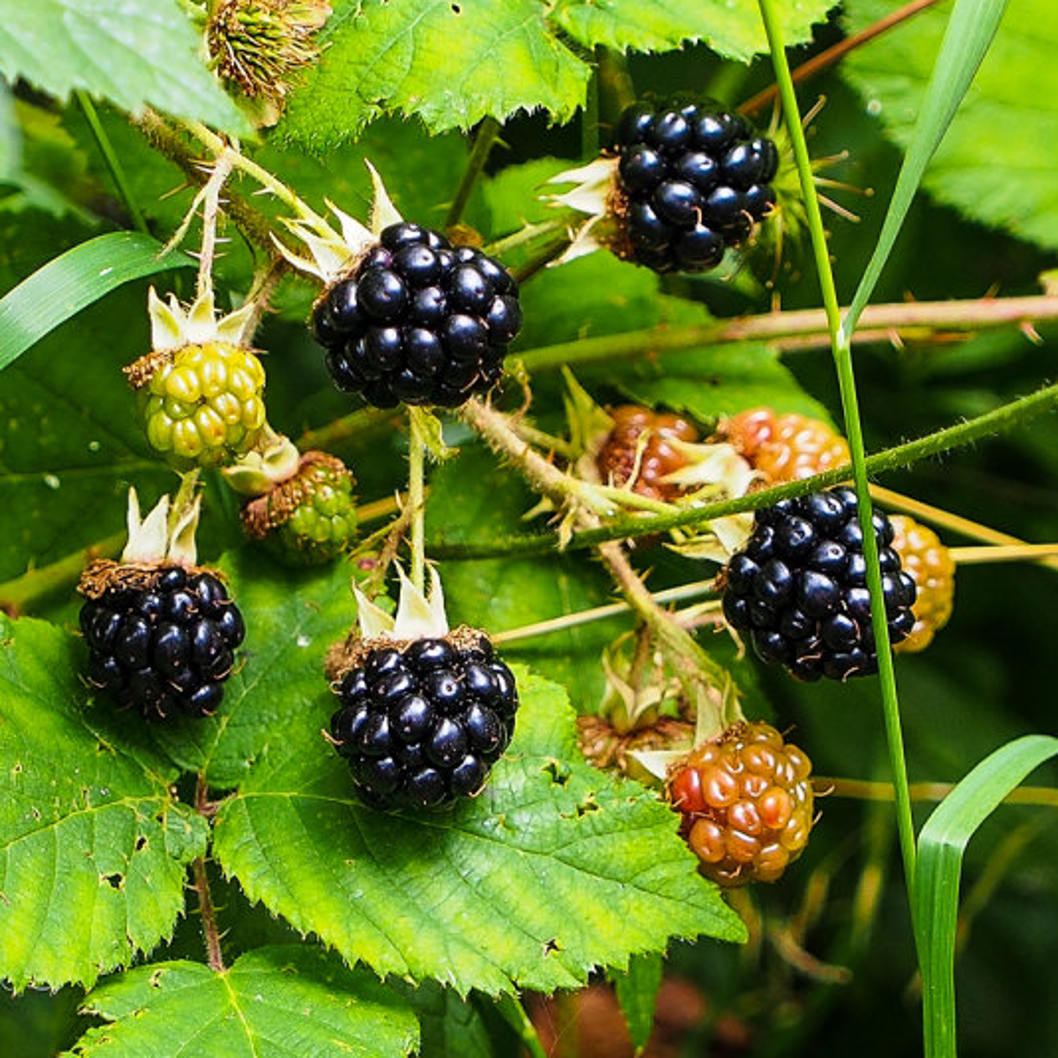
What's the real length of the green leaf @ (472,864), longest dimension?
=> Looks like 5.2 cm.
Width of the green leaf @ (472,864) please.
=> That'd be about 3.3 cm.
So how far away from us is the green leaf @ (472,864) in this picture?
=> Roughly 20.3 cm.
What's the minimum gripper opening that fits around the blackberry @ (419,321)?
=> It's about 2.0 cm across.
